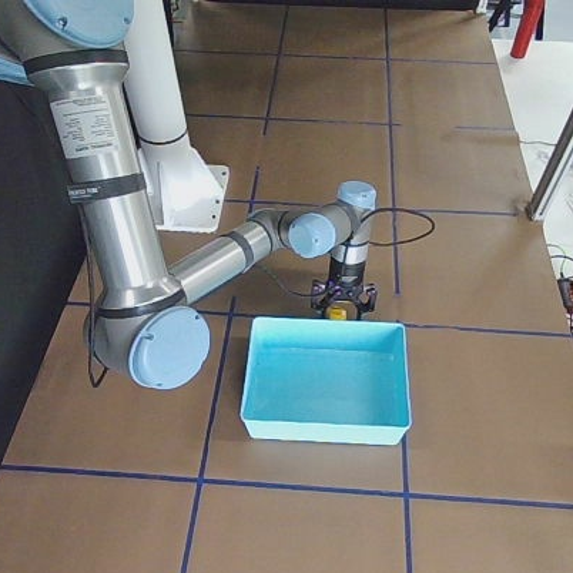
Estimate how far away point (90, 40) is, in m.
0.55
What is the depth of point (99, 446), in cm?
106.3
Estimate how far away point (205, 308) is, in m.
1.26
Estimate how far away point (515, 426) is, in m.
1.09
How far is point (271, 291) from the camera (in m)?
1.29
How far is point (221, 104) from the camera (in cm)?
176.7
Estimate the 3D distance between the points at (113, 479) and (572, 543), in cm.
86.6
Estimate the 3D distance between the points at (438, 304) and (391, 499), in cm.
50.1
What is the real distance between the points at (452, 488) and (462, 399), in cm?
19.9
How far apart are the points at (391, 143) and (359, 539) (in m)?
1.20
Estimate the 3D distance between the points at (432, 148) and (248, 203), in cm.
60.6
